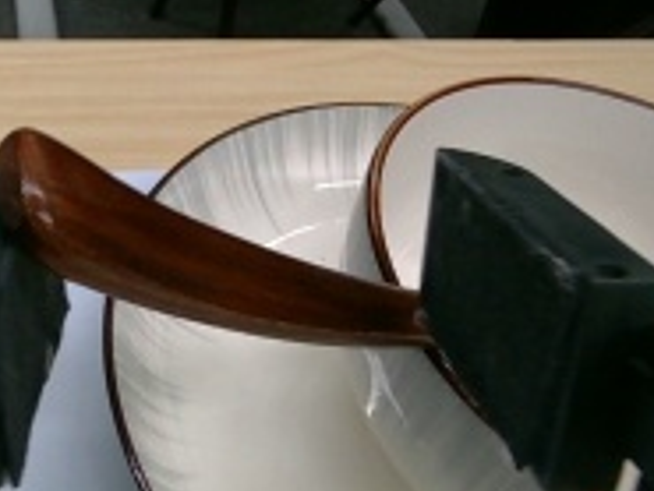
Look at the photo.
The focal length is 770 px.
### I need to know if the bowl seen at (648, 192) is closer than 30cm to the camera. Reply YES or NO.
YES

### Along the viewing direction, how far away is the spot at pixel (210, 181) in cm? Roughly is fine.
21

### Camera-to-spot at pixel (652, 97) range in cm? Roughly is fine.
40

### How far is the spot at pixel (411, 245) from where the picture was taken in cm? Roughly is fine.
18

